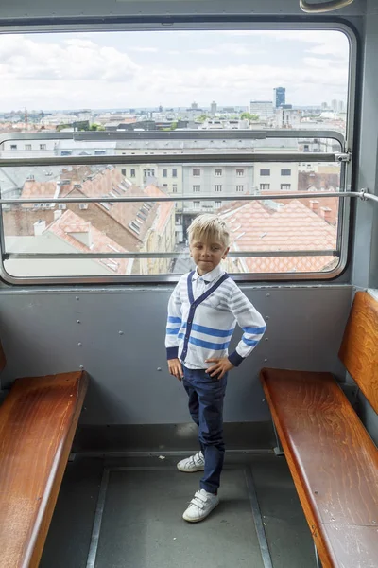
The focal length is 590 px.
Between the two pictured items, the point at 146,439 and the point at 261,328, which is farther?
the point at 146,439

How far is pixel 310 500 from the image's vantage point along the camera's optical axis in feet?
7.44

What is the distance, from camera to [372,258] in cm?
313

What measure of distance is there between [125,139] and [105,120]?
0.45 feet

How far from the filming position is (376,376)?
9.02 ft

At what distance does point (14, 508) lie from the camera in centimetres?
219

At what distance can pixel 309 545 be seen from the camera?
2.64 meters

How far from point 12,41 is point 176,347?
1.75 meters

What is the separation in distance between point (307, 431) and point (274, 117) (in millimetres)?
1560

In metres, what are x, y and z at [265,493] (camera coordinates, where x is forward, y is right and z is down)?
(3.03, 0.39, 1.07)

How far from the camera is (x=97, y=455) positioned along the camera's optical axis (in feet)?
11.1

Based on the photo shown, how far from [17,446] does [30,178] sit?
4.49 feet

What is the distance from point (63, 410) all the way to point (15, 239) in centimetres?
98

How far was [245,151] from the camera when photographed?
3.07 metres

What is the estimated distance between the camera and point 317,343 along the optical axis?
3307mm

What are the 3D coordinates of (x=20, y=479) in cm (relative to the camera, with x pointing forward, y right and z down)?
(238, -67, 78)

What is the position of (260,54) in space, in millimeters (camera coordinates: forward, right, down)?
(2996, 360, -1156)

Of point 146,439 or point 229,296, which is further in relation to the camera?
point 146,439

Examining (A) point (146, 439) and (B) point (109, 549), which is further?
(A) point (146, 439)

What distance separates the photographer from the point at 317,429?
2744mm

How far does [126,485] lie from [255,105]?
2.07 meters
